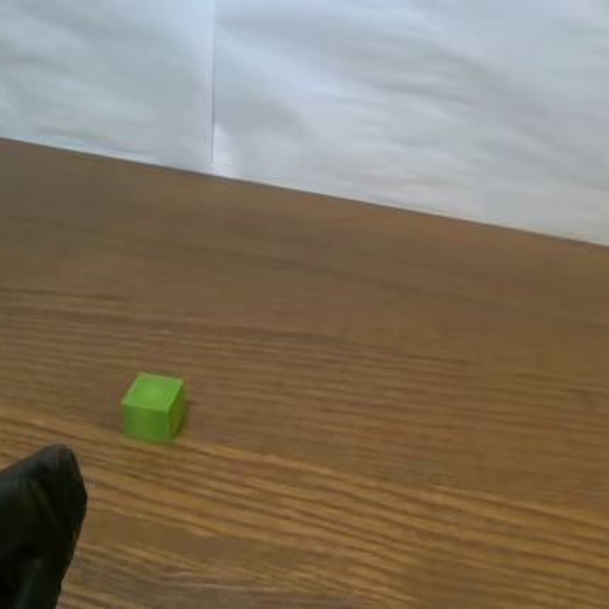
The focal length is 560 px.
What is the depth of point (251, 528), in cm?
27.4
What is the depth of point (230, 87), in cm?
58.9
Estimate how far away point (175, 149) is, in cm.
63.6
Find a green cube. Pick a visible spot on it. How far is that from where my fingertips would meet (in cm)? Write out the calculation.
Where the fingertips would meet: at (352, 480), depth ≈ 9.9 cm
Green cube: at (153, 403), depth ≈ 30.6 cm
Ahead = object depth − fingertip depth = 30.6 − 9.9 = 20.7 cm
Right of the fingertips ≈ -11.0 cm
Down from the fingertips ≈ 2.1 cm
Distance = √(ahead² + right² + down²) = √(20.7² + (-11.0)² + 2.1²) = 23.5 cm
